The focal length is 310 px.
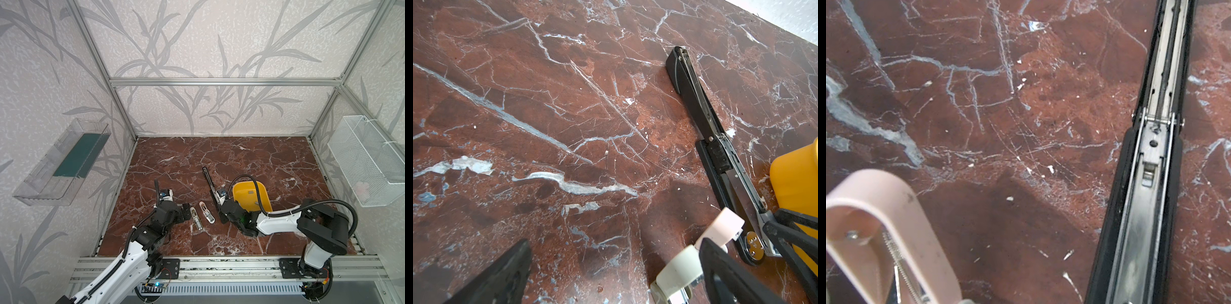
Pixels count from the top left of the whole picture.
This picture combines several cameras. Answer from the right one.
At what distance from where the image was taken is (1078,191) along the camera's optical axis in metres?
0.162

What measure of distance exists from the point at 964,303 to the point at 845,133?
0.135 m

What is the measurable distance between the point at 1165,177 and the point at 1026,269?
76 millimetres

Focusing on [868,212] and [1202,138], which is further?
[1202,138]

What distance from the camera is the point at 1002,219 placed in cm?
16.5

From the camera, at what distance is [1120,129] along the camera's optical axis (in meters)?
0.174

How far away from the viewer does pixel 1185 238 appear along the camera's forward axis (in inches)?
5.30

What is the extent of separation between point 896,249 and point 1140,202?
0.284 feet

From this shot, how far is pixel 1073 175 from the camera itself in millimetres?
167

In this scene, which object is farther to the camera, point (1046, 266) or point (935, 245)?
point (1046, 266)

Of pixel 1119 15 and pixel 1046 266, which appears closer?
pixel 1046 266

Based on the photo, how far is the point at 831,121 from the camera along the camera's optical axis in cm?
22.7

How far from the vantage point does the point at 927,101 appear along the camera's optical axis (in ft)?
0.715

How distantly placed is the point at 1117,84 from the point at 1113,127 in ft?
0.100

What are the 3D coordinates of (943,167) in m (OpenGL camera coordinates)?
(-0.043, -0.009, -0.190)

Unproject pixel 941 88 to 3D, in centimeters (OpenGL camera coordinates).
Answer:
(-5.0, 3.7, -22.2)

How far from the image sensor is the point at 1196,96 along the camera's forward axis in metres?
0.173
